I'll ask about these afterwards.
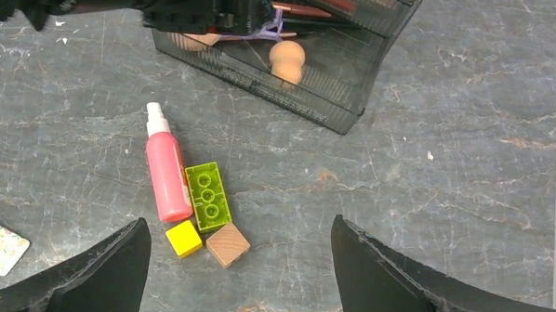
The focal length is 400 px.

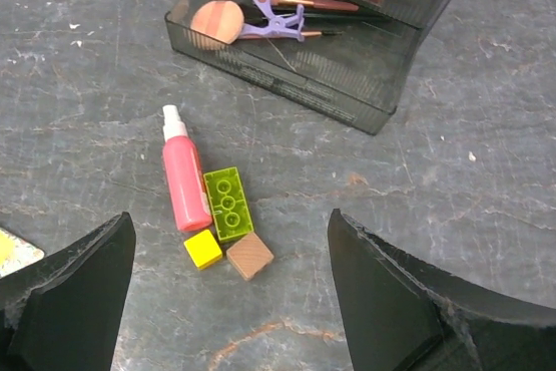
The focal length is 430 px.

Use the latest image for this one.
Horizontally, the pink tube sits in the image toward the left.
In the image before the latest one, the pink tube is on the left.
